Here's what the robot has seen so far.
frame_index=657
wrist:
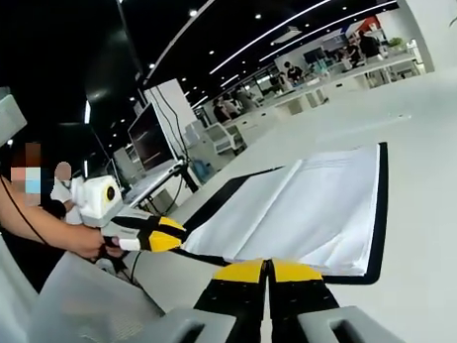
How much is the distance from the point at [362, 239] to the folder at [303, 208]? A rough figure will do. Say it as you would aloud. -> Twelve centimetres
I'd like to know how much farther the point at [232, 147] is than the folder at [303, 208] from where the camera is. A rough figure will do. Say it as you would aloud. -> Three hundred twenty-two centimetres
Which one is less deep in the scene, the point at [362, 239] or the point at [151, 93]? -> The point at [362, 239]
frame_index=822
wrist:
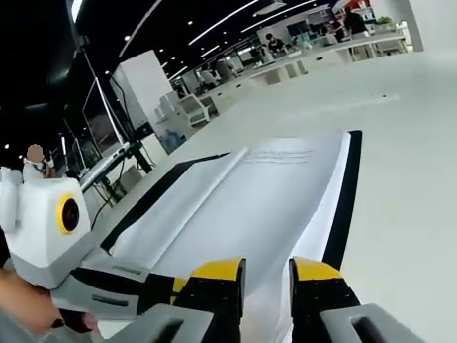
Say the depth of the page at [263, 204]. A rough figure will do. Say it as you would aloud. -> Twenty-two centimetres
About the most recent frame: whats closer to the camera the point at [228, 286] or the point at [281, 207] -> The point at [228, 286]
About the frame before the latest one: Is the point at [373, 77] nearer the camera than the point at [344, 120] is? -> No
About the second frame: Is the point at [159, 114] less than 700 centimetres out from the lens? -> Yes
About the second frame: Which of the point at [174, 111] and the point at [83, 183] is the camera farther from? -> The point at [174, 111]
